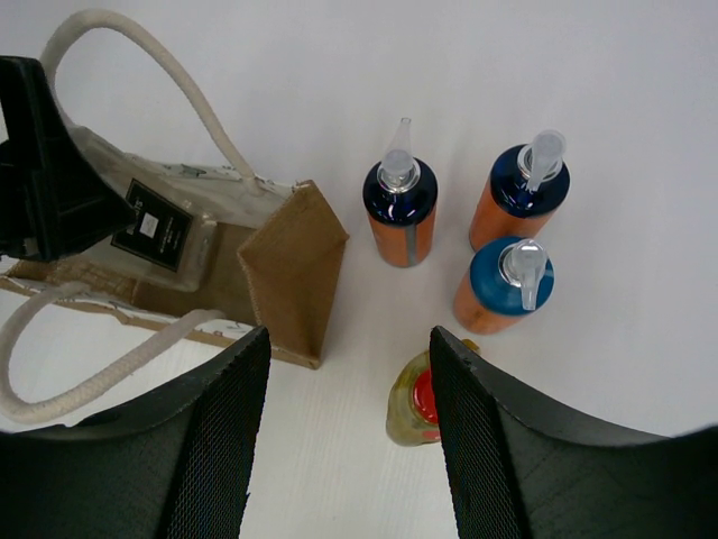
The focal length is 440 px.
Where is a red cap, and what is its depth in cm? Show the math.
Position in the image: (424, 403)
Opposite edges: (420, 375), (427, 422)
Size in pixels = sqrt((427 - 420)**2 + (422 - 375)**2) = 48 px
Physical size ~ 2.4 cm
Distance from the camera = focal length * physical size / size in pixels = 440 * 2.4 / 48 = 22.0 cm
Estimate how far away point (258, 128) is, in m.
0.503
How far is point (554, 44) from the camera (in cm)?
48.6
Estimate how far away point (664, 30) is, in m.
0.475
